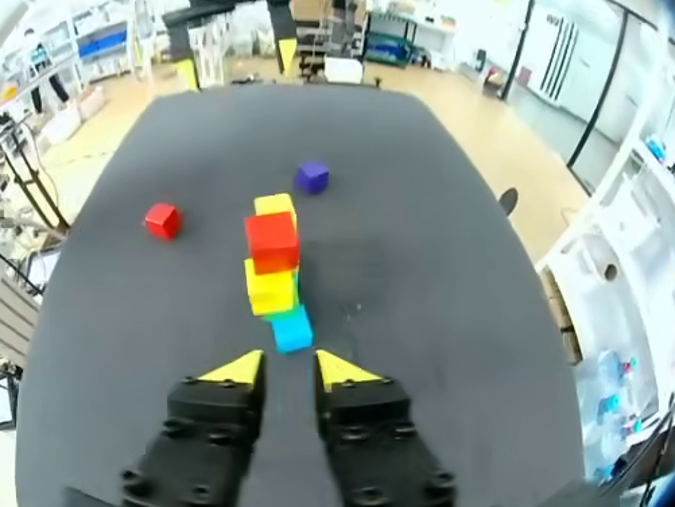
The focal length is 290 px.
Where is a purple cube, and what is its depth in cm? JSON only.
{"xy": [313, 175], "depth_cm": 35.0}
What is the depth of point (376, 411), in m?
0.065
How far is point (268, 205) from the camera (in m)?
0.231
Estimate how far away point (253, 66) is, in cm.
291.5
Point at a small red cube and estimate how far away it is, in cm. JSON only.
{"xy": [163, 219], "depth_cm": 30.0}
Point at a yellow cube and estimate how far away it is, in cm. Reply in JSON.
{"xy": [271, 293], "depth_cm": 18.7}
